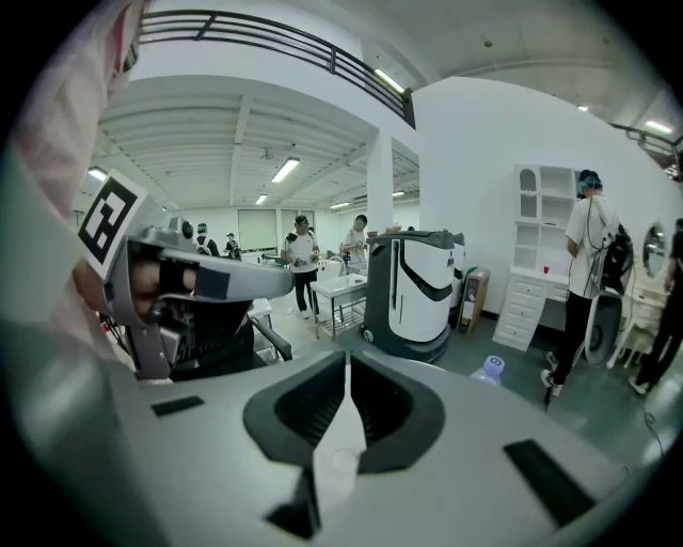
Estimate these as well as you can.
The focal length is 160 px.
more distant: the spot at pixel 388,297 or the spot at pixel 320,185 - the spot at pixel 320,185
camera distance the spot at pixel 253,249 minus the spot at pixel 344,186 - 0.76 metres
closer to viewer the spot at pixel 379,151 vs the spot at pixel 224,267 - the spot at pixel 224,267
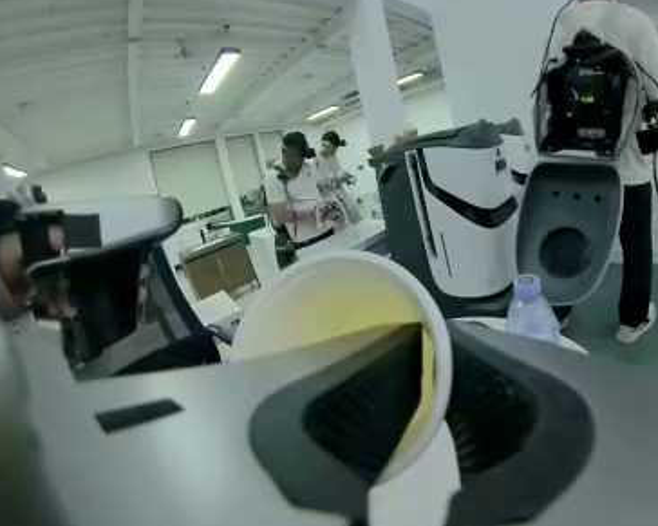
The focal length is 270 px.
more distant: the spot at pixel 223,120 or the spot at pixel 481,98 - the spot at pixel 223,120
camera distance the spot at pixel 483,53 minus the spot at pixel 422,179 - 0.40 metres
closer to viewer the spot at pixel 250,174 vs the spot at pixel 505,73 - the spot at pixel 505,73
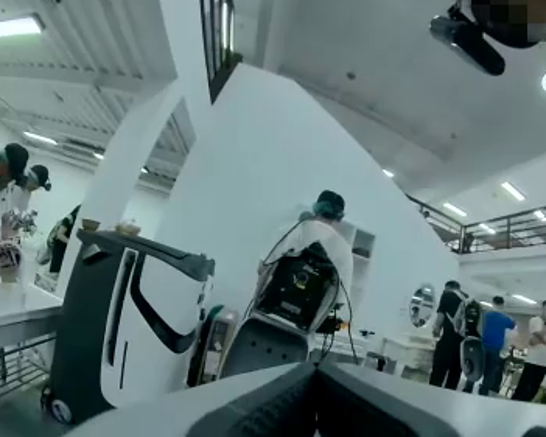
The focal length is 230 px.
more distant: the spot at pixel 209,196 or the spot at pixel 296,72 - the spot at pixel 296,72
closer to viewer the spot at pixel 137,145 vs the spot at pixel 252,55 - the spot at pixel 137,145
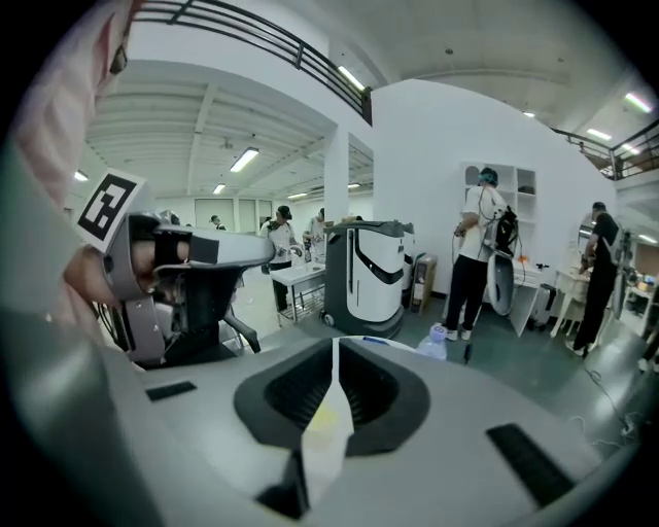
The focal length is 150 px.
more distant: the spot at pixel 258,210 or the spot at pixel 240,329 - the spot at pixel 258,210
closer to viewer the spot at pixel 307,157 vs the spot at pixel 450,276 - the spot at pixel 450,276
